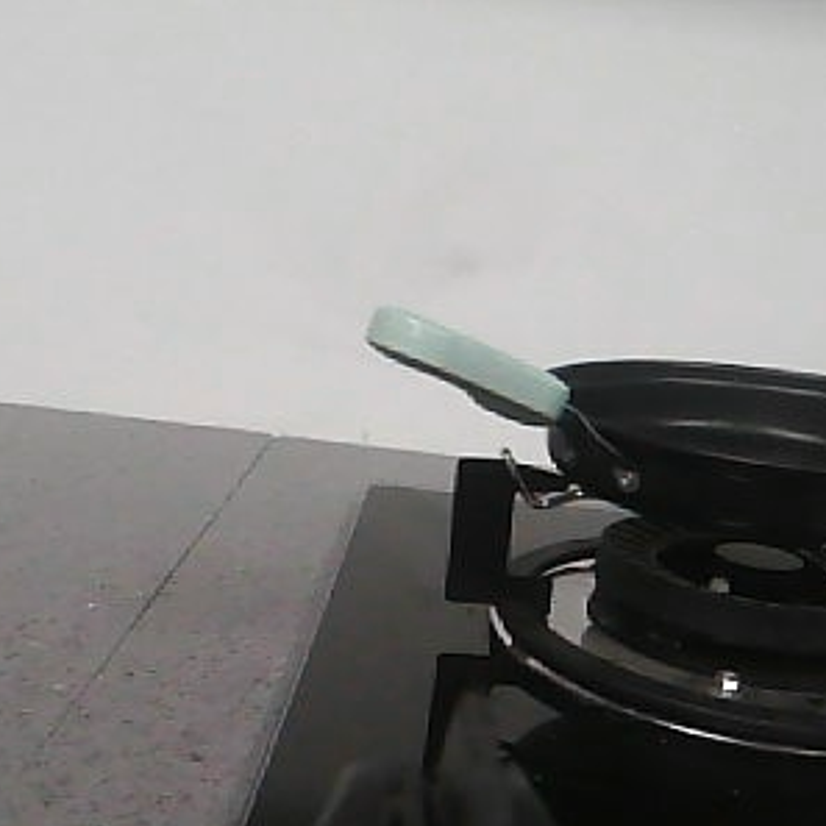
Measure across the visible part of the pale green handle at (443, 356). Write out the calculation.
True span: about 5.9 cm
Opposite edges: (371, 323), (563, 412)
Apparent span = sqrt((563 - 371)^2 + (412 - 323)^2) = 212 px
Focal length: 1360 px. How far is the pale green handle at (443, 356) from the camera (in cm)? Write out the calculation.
Distance from the camera = focal length * true span / apparent span = 1360 * 5.9 / 212 = 37.8 cm
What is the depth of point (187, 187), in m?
0.70
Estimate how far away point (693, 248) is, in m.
0.70
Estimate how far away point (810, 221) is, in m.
0.69
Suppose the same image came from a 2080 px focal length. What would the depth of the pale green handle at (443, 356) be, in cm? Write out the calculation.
Distance from the camera = focal length * true span / apparent span = 2080 * 5.9 / 212 = 57.9 cm
